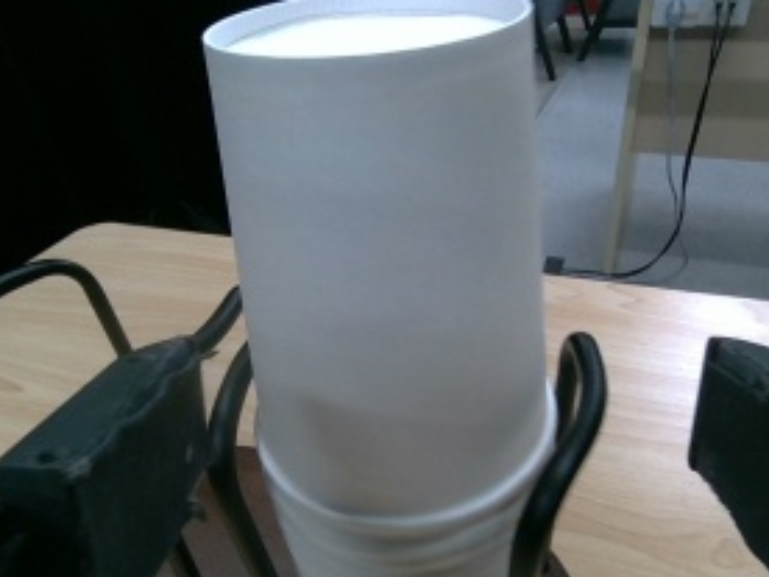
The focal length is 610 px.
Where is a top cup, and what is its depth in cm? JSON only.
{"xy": [385, 263], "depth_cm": 10.0}
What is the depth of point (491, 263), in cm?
10.7
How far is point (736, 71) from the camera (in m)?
1.199
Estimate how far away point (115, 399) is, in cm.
7.4
